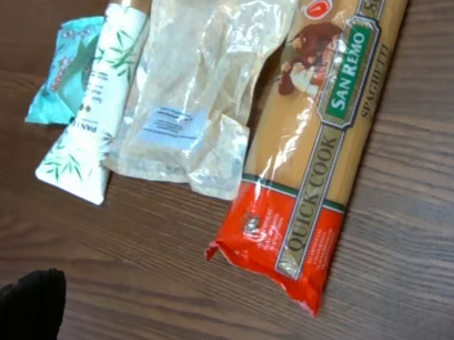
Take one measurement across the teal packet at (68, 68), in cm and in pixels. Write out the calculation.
Actual size ~ 12.1 cm
Opposite edges: (48, 122), (88, 17)
Apparent size = sqrt((88 - 48)**2 + (122 - 17)**2) = 112 px
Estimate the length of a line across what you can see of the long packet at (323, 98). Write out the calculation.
Actual size ~ 7.3 cm
Opposite edges: (273, 84), (373, 113)
Apparent size = sqrt((373 - 273)**2 + (113 - 84)**2) = 104 px
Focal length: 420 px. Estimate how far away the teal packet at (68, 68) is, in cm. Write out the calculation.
Depth = focal length * actual size / apparent size = 420 * 12.1 / 112 = 45.4 cm
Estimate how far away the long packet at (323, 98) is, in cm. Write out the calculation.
Depth = focal length * actual size / apparent size = 420 * 7.3 / 104 = 29.5 cm
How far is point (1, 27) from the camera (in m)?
0.572
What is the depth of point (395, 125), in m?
0.295
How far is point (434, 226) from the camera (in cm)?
26.6
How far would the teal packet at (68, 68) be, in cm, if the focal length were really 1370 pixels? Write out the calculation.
Depth = focal length * actual size / apparent size = 1370 * 12.1 / 112 = 148.0 cm
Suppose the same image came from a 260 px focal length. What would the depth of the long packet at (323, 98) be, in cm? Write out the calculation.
Depth = focal length * actual size / apparent size = 260 * 7.3 / 104 = 18.2 cm
